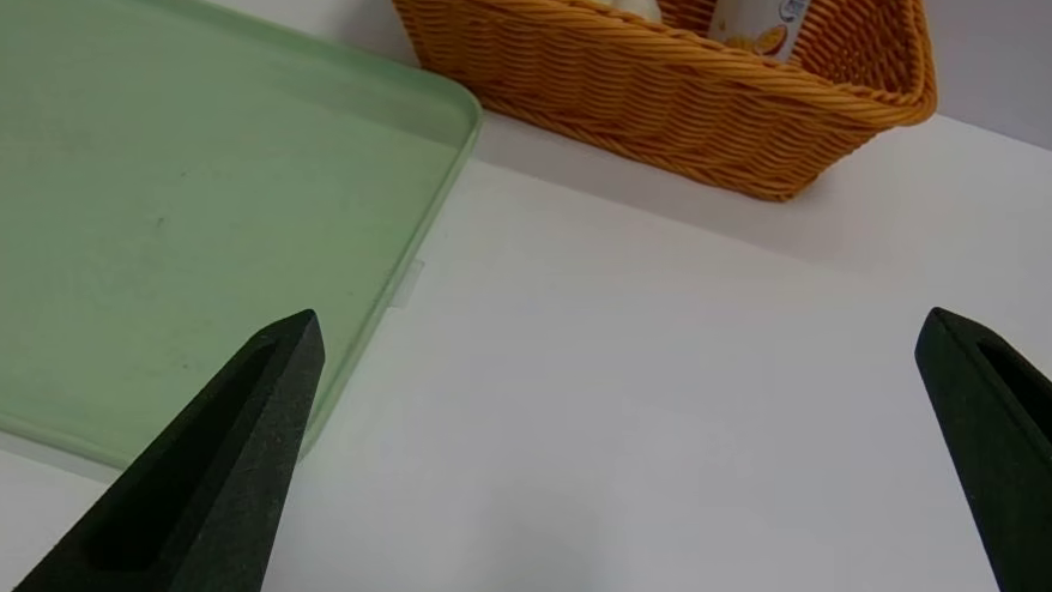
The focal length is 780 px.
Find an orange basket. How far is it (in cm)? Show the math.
Pixel: (743, 121)
Endpoints: (424, 65), (932, 65)
Size in pixels = 932 − 424 = 508 px
Physical size ≈ 26.1 cm
Distance = focal length × physical size ÷ size in pixels = 780 × 26.1 ÷ 508 = 40.1 cm
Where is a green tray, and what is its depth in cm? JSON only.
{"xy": [104, 173], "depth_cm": 34.4}
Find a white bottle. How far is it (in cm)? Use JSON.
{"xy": [754, 5], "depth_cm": 42.2}
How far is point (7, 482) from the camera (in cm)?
25.1
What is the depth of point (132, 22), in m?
0.42
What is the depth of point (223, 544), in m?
0.09
